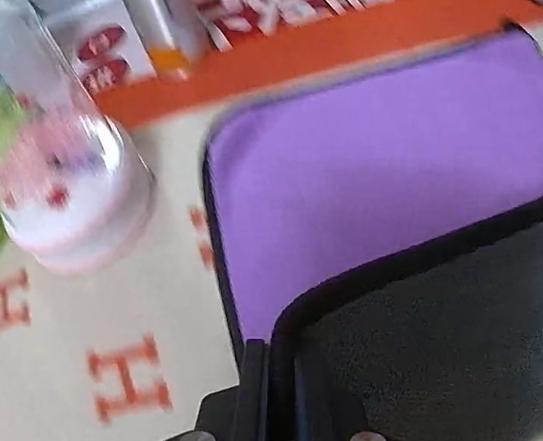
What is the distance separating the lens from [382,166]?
282 mm

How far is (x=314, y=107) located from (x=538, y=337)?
0.224 metres

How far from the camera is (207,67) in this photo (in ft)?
1.222

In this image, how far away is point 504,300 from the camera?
0.135m

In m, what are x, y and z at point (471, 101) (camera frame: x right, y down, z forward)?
(0.140, -0.084, 0.296)

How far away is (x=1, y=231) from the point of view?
0.310 meters

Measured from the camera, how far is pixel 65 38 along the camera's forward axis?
46.2cm

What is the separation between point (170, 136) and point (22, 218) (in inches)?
4.97

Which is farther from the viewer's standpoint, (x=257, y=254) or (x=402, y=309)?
(x=257, y=254)

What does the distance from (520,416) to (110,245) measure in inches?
9.71

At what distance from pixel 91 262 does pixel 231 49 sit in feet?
0.711

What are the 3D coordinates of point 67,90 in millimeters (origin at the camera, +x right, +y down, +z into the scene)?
(-118, -76, 243)

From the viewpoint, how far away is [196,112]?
1.125 ft

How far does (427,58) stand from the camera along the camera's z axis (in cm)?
32.5

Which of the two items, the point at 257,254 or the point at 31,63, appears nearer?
the point at 31,63

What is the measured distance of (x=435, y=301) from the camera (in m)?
0.133

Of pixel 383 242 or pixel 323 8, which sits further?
pixel 323 8

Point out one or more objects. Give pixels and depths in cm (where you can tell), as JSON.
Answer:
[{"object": "towel", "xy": [394, 158], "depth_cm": 28.3}, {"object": "glass dome", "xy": [33, 150]}, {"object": "table", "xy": [33, 345], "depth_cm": 26.6}]
